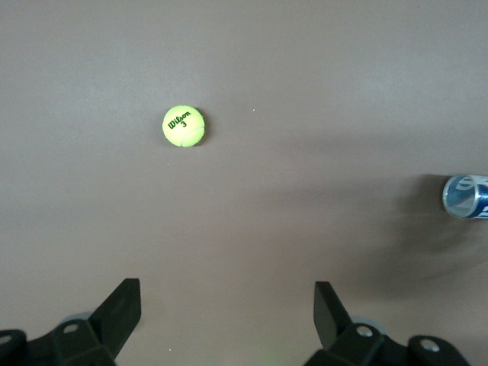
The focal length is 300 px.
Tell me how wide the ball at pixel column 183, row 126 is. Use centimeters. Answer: Around 7.0 centimeters
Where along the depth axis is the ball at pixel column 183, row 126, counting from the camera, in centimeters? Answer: Around 46.8 centimeters
